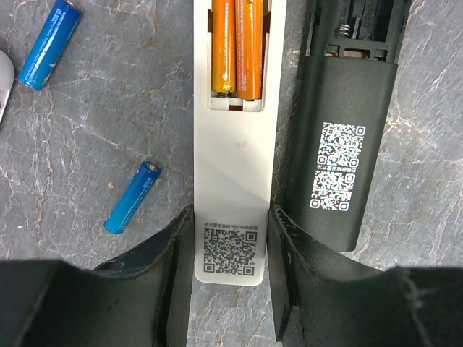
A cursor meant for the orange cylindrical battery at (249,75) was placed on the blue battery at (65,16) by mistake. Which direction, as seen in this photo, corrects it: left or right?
Right.
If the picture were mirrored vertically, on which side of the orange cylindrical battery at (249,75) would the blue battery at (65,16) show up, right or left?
Left.
